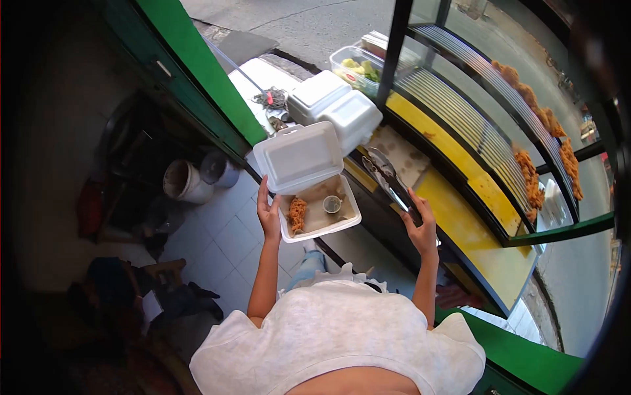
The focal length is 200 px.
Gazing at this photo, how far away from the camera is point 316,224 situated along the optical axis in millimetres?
500

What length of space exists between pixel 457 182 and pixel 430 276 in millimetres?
323

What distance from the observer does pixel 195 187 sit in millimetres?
1258

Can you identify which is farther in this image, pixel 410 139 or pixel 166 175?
pixel 166 175

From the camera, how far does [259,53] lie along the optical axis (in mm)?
2012

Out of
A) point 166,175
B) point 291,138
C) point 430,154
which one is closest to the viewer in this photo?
point 291,138

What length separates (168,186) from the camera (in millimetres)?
1225

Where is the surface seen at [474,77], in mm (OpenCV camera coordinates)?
(319, -240, 276)

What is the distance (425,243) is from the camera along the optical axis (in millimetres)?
373

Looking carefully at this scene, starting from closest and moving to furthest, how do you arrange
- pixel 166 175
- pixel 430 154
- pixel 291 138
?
pixel 291 138 → pixel 430 154 → pixel 166 175

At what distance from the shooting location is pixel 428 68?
598mm

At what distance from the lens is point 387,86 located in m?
0.472

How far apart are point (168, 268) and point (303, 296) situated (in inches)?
70.65

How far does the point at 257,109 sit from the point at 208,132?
0.805 meters

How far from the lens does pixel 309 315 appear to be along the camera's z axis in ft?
0.741

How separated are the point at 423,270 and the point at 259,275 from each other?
36.7cm

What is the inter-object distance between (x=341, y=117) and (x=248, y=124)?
0.971 m

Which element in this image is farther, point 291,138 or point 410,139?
point 410,139

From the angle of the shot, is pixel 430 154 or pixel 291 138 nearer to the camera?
pixel 291 138

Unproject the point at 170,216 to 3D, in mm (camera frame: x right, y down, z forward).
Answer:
(-1218, 181, 1309)

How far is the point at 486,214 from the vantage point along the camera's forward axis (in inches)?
19.78

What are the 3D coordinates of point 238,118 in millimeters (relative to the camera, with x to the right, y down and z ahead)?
(-510, -470, 1130)

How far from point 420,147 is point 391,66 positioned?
0.274 meters
